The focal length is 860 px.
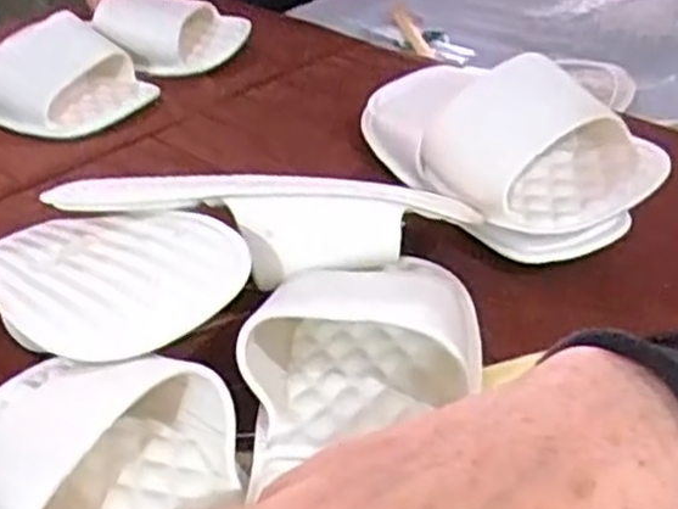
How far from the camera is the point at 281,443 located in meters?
0.35

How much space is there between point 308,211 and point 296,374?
0.08 meters

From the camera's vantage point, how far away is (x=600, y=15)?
105.3cm

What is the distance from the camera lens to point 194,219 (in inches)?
16.66

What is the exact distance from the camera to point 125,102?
2.295 ft

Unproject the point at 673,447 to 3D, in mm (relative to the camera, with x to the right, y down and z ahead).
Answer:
(72, 41, 185)

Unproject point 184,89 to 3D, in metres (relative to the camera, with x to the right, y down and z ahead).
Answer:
(-0.133, -0.141, 0.735)

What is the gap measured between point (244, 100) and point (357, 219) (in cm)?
31.3

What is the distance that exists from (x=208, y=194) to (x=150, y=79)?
0.36 m

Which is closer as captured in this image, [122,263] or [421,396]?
[421,396]

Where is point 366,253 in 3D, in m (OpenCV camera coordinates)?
(0.014, 0.000, 0.432)

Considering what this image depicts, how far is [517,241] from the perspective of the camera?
457 mm

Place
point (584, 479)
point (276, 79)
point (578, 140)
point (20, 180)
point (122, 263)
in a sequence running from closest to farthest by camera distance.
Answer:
point (584, 479) < point (122, 263) < point (578, 140) < point (20, 180) < point (276, 79)

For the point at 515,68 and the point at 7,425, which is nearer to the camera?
the point at 7,425

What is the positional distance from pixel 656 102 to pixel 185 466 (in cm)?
64.0

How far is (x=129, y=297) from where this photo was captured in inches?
15.36

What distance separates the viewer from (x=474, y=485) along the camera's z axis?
0.600 ft

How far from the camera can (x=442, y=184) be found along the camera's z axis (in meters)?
0.52

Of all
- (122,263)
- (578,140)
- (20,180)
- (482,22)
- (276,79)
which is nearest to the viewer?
(122,263)

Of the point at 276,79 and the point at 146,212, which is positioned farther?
the point at 276,79

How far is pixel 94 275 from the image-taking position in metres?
0.42

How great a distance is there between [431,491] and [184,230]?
0.853 feet

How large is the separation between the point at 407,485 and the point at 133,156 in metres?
0.50
